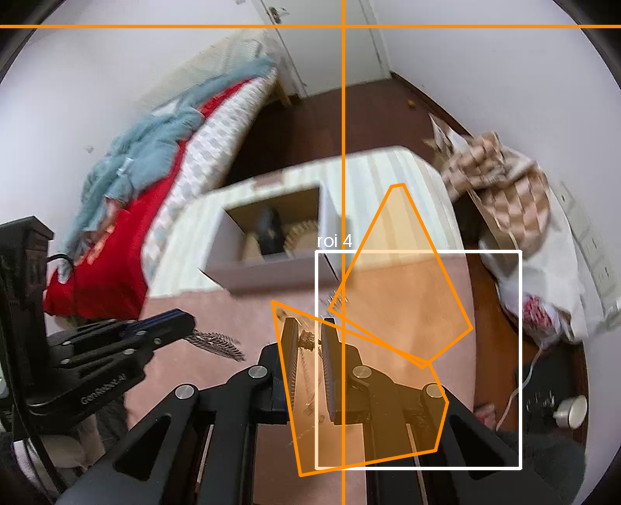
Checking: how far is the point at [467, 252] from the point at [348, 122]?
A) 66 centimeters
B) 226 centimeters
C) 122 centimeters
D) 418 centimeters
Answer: C)
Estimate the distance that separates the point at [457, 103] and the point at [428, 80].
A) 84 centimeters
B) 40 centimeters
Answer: B)
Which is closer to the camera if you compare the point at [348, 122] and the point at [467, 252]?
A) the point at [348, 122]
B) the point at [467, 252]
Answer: B)
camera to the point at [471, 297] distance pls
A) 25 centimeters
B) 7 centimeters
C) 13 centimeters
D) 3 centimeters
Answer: A)
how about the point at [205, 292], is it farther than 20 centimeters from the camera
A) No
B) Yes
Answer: B)
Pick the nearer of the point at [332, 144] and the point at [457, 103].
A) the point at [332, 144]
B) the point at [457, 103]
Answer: B)
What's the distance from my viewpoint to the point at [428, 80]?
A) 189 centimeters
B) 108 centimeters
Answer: B)
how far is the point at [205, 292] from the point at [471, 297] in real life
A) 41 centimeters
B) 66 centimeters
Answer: A)
